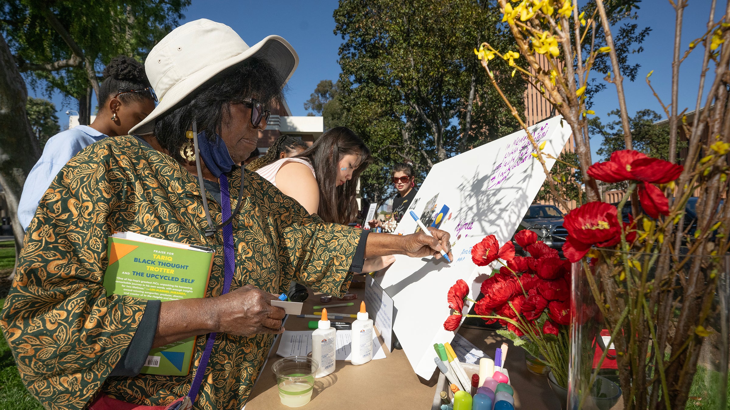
(1) Which is the closer of the two, the plastic cup with liquid at pixel column 295, row 379 or the wide-brim white sun hat at pixel column 203, row 62?
Solution: The plastic cup with liquid
(2) What's the distance between the white glue bottle at pixel column 323, row 346 and the point at column 160, row 327? A rough figure will do.
Solution: 281 mm
(3) What distance is the hardcover book at pixel column 161, row 285 from the camera at? A rough figure will do.
Solution: 710 mm
(4) From the camera's viewpoint, is the point at column 198, row 285 closer in than the blue marker in hand at pixel column 428, row 233? Reply YES or NO.
Solution: YES
(5) Of the purple lanyard at pixel column 227, row 279 and the point at column 160, row 327, is the latter farther from the camera? Reply YES or NO.
Solution: NO
(6) The point at column 171, row 137 closer than the point at column 129, row 257? Reply YES or NO.
Solution: NO
(7) Does the white glue bottle at pixel column 323, row 346 fall at a range of less than 1000 mm from the camera? Reply YES or NO.
Solution: YES
(8) How far from the purple lanyard at pixel column 227, row 279 is the plastic cup with liquid at pixel column 295, row 379? A rough figure will do.
Solution: 207 mm
